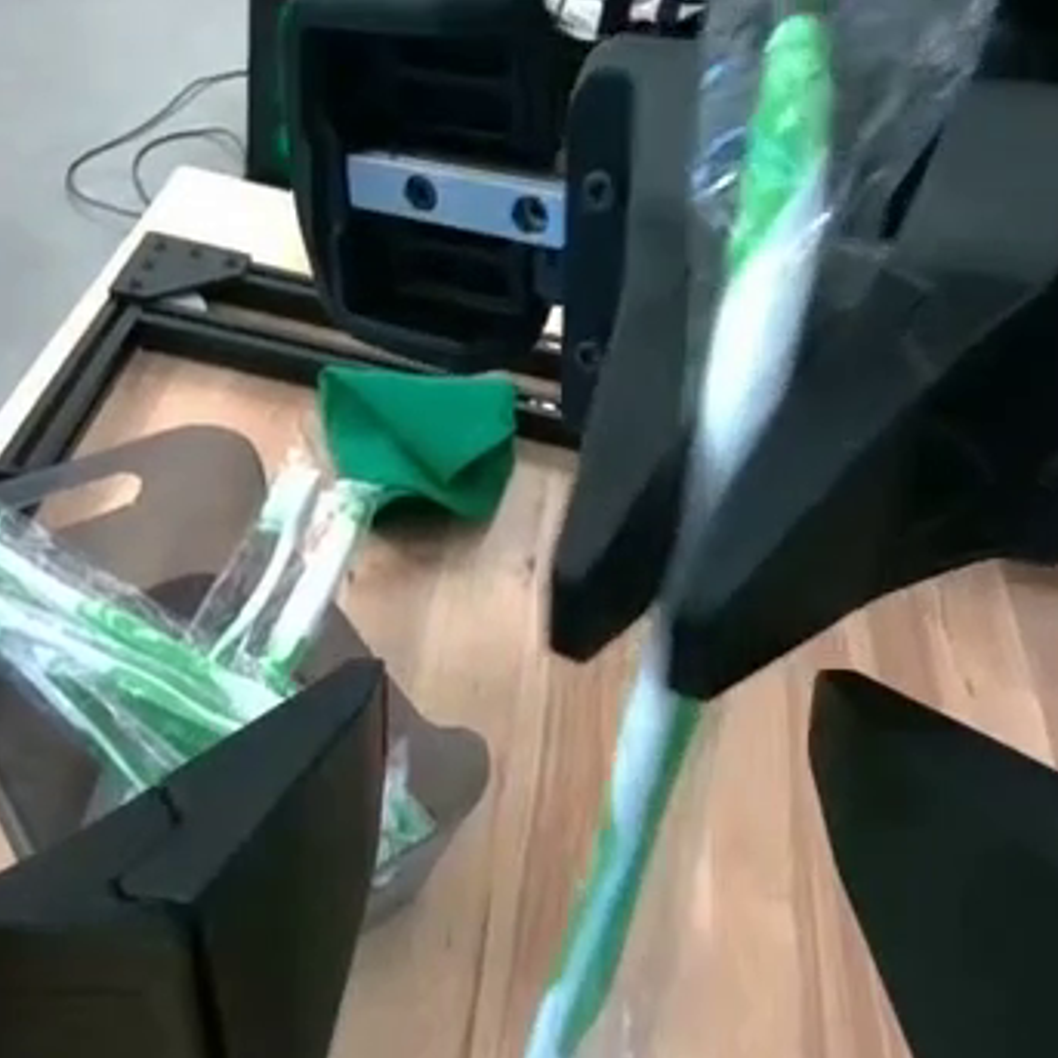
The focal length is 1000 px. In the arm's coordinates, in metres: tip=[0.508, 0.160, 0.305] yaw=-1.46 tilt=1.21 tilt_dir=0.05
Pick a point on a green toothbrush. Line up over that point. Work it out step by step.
Green toothbrush: at (714, 393)
Where the gripper would land: (610, 728)
Offset right in the picture ~ 0.002 m
Offset up in the picture ~ 0.011 m
Picture right, in the arm's axes = (cos(yaw), sin(yaw)) = (cos(-1.46), sin(-1.46)) = (0.111, -0.994)
Picture up, in the arm's axes = (-sin(yaw), cos(yaw)) = (0.994, 0.111)
Move = offset right * picture right + offset up * picture up = 0.002 * (0.111, -0.994) + 0.011 * (0.994, 0.111) = (0.011, -0.001) m
Target = tip + move = (0.508, 0.160) + (0.011, -0.001) = (0.519, 0.159) m
Length of the move = sqrt(0.011**2 + (-0.001)**2) = 0.011 m
Lined up to begin with (within 0.02 m)? 0.011 < 0.02, so yes
